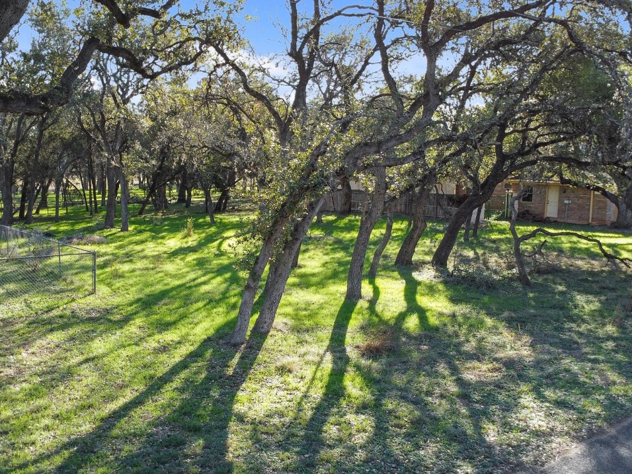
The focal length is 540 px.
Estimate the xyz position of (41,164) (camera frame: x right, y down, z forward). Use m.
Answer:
(-17.46, -4.62, 33.26)

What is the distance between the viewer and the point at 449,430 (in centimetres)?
652

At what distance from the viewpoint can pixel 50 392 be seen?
24.1 feet

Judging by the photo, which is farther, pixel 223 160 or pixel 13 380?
pixel 223 160

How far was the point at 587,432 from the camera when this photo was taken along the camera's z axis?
661cm

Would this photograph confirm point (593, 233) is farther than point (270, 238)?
Yes

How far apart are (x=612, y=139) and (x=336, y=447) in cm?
1052

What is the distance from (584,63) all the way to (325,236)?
14.6m

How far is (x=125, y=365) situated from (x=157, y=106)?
10357 millimetres

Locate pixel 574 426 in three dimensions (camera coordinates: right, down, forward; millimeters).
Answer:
(3078, 2266, 6743)

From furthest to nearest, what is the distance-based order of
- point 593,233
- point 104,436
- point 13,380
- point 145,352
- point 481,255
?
point 593,233
point 481,255
point 145,352
point 13,380
point 104,436

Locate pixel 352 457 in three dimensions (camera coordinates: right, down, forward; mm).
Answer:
(370, 2322, 5772)

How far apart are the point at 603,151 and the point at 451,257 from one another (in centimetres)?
783

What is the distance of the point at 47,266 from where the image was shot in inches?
594

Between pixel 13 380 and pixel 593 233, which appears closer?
pixel 13 380

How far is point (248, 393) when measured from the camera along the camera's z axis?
752 centimetres

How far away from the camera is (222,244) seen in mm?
22609

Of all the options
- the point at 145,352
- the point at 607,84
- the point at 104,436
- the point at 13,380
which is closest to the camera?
the point at 104,436

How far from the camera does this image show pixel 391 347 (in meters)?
9.95

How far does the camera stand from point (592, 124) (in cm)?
1273

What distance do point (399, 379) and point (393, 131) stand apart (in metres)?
4.62

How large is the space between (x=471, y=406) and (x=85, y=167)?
42740 mm

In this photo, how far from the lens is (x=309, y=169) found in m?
8.61
